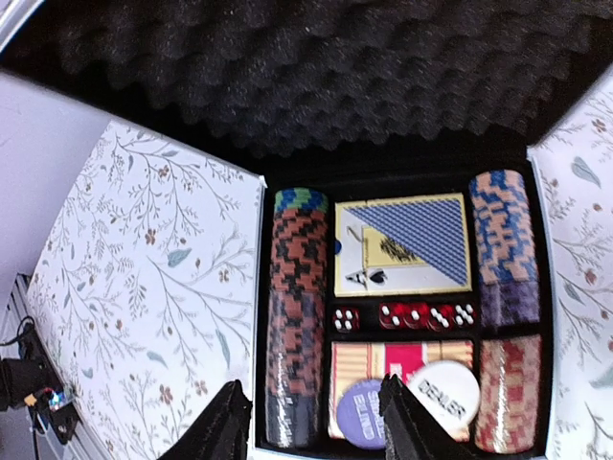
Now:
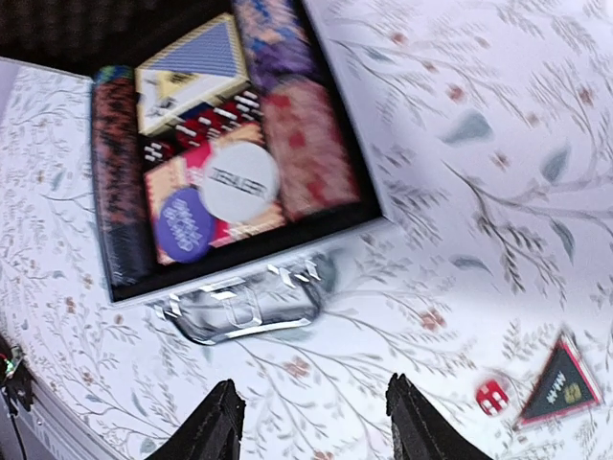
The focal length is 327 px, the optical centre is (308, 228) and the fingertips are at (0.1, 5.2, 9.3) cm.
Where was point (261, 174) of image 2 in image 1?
[466, 401]
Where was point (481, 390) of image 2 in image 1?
out of view
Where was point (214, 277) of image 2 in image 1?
out of view
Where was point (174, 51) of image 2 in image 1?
[388, 206]
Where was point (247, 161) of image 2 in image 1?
[458, 385]
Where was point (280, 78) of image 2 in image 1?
[518, 326]
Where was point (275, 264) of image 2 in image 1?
out of view
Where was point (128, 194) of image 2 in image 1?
[312, 363]
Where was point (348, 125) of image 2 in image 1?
[549, 380]
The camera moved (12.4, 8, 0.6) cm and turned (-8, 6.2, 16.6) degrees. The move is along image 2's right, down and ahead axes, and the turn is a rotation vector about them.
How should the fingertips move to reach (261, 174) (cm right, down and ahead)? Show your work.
Match in image 1: (466, 401)
Lens distortion: too large to triangulate
Depth by eye ≈ 17.8 cm
Right of the camera = (x - centre x) * depth / focal length = (261 - 308) * 17.8 / 327 = -2.6 cm
Down from the camera = (y - centre y) * depth / focal length = (174 - 228) * 17.8 / 327 = -2.9 cm
From the fingertips = (right, down, depth) - fingertips = (-2.6, -2.9, 17.8) - (0.1, 5.2, 9.3) = (-2.7, -8.1, 8.5) cm
Between the fingers? no
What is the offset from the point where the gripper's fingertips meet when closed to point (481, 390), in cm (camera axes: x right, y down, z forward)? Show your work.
Match in image 1: out of view, so can't triangulate
Depth by eye ≈ 16.2 cm
Right of the camera ≈ 10.5 cm
Down from the camera ≈ 9.8 cm
From the fingertips = (right, down, depth) - fingertips = (10.5, 9.8, 16.2) - (0.1, 5.2, 9.3) = (10.4, 4.6, 6.9) cm
Between the fingers? no
